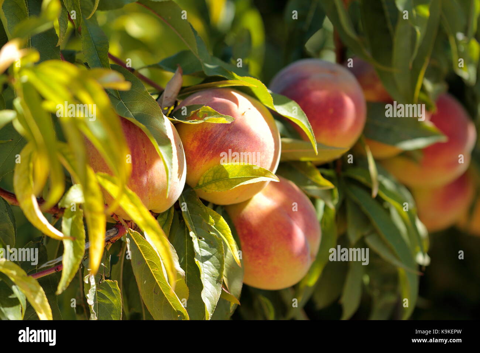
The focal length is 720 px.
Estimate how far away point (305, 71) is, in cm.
57.6
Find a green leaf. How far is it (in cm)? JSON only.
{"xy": [392, 241], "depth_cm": 57.4}
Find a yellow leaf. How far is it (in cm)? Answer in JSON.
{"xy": [142, 222], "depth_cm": 37.2}
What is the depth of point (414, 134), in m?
0.621
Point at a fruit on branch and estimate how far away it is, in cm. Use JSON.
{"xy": [229, 140], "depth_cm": 45.3}
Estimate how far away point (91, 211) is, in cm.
33.3
